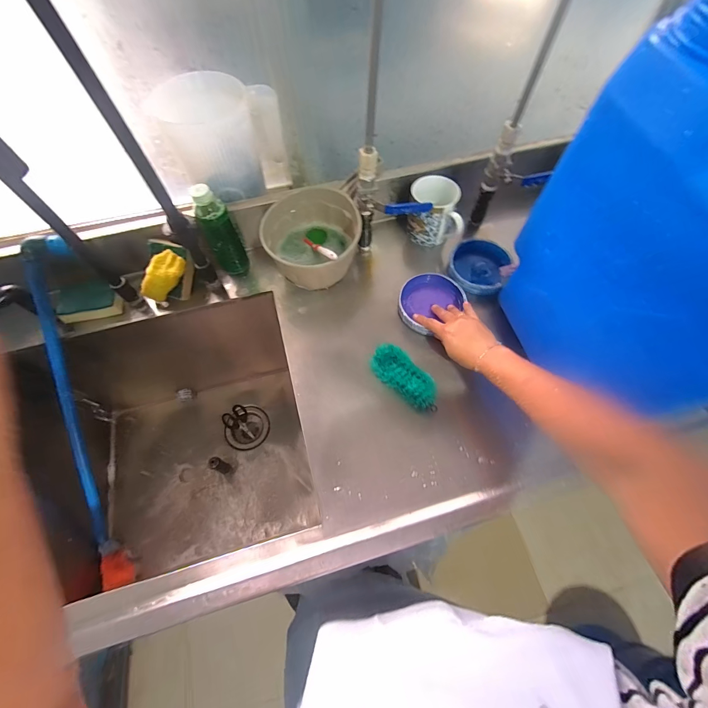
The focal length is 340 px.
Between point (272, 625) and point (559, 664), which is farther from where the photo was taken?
point (272, 625)

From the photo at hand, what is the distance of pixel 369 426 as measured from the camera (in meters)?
0.553

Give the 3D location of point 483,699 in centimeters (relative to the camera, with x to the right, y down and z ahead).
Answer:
(8.3, 22.0, 21.6)

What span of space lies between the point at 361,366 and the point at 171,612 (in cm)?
42.6

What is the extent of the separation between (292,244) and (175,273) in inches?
8.68

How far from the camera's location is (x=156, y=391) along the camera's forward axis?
1.078 m

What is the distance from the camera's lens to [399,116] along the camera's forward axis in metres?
0.678

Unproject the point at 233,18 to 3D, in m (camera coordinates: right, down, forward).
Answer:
(-0.175, -0.490, 0.495)

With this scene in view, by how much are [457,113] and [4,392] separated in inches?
32.73

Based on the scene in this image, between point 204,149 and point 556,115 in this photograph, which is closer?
point 204,149

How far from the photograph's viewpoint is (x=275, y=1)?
484mm

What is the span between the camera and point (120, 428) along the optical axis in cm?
90.5

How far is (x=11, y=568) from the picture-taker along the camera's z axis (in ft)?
0.716

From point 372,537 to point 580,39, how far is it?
94.3cm

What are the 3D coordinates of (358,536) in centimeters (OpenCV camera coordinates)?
(0.6, 25.6, 47.8)

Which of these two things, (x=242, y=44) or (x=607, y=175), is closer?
(x=607, y=175)

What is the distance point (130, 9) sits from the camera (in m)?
0.472

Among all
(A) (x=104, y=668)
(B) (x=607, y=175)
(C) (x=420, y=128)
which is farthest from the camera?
(A) (x=104, y=668)

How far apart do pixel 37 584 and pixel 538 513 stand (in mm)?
1473

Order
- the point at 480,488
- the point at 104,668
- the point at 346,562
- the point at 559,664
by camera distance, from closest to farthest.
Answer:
the point at 559,664
the point at 346,562
the point at 480,488
the point at 104,668

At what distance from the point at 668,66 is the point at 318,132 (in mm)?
516

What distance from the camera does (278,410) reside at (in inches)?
37.18

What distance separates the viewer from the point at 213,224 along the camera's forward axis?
23.01 inches
